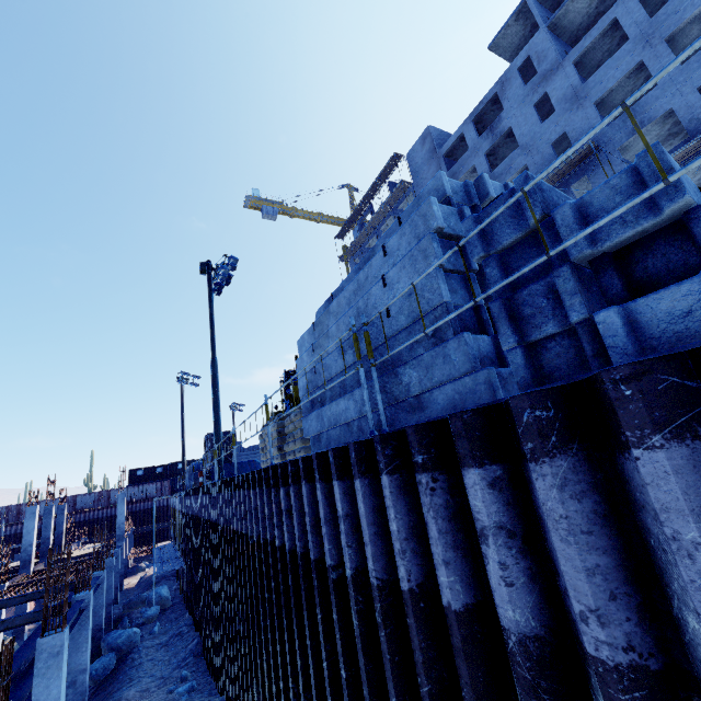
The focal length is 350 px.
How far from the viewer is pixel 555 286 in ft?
7.50

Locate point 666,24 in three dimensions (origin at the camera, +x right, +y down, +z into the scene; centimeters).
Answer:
(1814, -1871, 2012)

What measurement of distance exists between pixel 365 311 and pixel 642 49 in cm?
2971

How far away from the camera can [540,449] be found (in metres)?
1.83

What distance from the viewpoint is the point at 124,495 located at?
31172 mm

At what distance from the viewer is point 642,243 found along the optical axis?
2053mm

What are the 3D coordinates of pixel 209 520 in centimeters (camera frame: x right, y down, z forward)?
(-503, 609, 1253)

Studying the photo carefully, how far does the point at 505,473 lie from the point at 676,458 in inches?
35.4

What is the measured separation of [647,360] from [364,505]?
2622 mm

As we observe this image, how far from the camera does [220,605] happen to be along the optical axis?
10.3 metres

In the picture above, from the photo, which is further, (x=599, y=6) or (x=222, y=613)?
(x=599, y=6)

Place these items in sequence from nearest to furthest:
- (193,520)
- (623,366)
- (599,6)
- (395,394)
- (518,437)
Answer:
(623,366)
(518,437)
(395,394)
(193,520)
(599,6)

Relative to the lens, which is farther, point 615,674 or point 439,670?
point 439,670

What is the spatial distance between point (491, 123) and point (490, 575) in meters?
41.2

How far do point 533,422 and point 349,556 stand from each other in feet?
8.72

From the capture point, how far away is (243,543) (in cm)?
796

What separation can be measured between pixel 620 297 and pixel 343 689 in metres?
4.53

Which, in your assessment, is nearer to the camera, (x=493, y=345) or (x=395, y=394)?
(x=493, y=345)

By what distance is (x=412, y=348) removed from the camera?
384 centimetres

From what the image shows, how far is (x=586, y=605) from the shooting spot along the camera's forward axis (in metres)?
1.63

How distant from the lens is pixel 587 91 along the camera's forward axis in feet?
78.0

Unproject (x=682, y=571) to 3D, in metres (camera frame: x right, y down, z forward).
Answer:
(1.27, 0.84, 1.33)

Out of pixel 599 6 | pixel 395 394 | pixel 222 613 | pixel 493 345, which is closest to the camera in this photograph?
pixel 493 345
